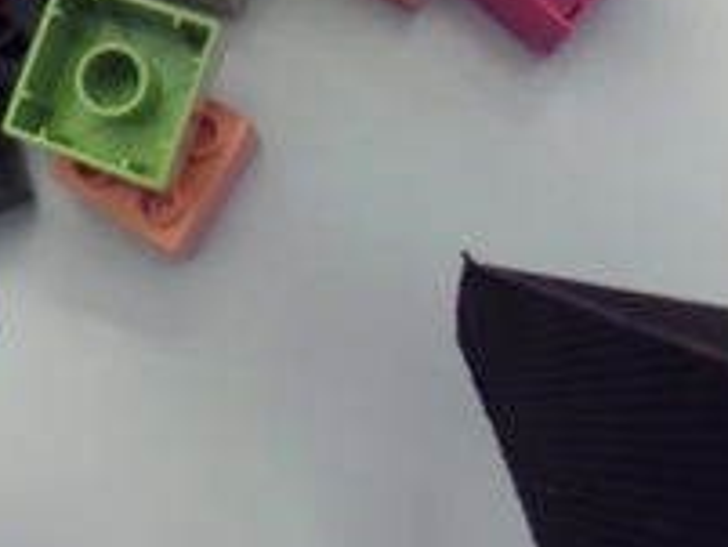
Of the green brick at column 117, row 67 and point column 327, row 226, the more remote from the camera is point column 327, row 226.
From where the picture was taken, point column 179, row 201 is about 15.9 cm away.
The estimated depth of point column 240, row 128 from the camera is 16.1 cm.
Point column 371, row 103 appears at a camera distance of 18.2 cm.
